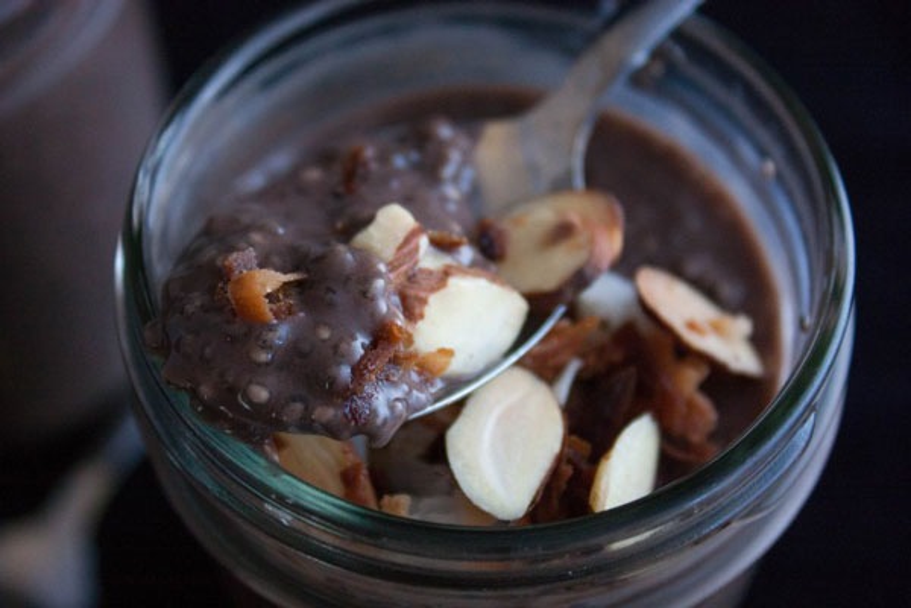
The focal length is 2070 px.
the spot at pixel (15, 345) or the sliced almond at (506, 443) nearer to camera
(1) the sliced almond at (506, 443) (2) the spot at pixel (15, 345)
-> 1
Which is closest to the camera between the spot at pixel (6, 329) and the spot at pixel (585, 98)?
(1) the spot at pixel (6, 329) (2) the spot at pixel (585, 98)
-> 2
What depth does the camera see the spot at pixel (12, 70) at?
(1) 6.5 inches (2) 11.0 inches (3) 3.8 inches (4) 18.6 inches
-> 2
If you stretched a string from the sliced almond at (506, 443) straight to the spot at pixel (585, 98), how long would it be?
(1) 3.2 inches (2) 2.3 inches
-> 2
